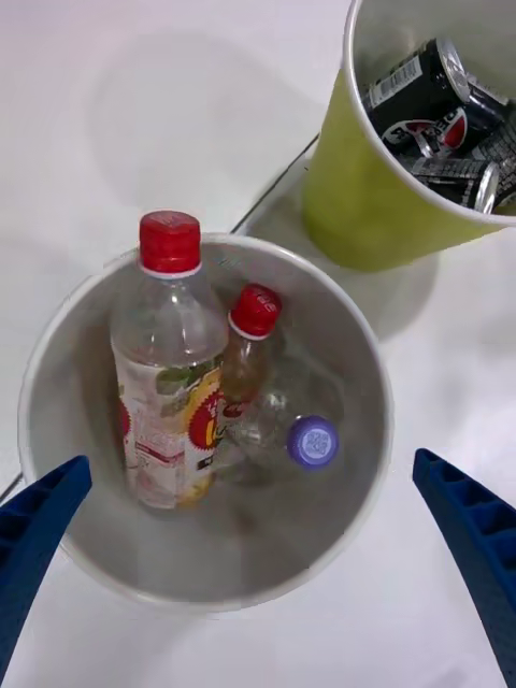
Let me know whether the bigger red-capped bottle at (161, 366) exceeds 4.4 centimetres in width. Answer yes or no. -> Yes.
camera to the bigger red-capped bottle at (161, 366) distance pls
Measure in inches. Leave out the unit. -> 9.1
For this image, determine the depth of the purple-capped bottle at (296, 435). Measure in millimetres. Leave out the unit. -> 258
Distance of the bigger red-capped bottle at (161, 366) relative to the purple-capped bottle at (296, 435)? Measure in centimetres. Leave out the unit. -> 9.2
